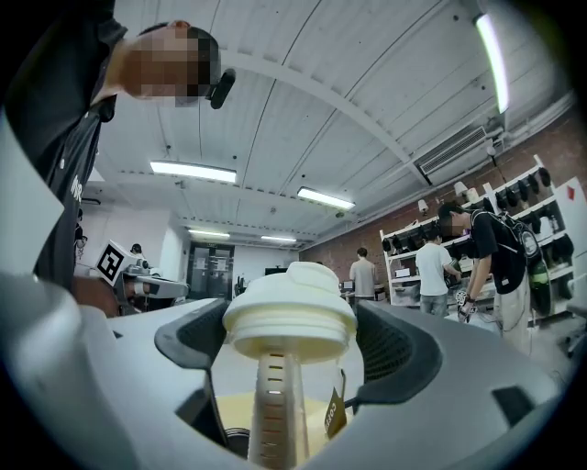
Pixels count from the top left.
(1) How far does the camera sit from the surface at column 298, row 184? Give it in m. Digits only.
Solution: 2.59
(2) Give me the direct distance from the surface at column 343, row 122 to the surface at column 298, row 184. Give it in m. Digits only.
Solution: 1.37
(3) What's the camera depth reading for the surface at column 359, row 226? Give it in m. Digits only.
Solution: 3.64
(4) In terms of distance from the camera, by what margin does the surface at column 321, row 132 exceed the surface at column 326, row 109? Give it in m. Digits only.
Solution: 0.30
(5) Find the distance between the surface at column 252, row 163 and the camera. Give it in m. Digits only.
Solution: 2.03
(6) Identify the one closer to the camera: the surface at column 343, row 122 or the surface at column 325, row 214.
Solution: surface at column 343, row 122
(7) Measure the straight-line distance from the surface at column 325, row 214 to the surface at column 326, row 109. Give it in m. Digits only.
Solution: 2.49
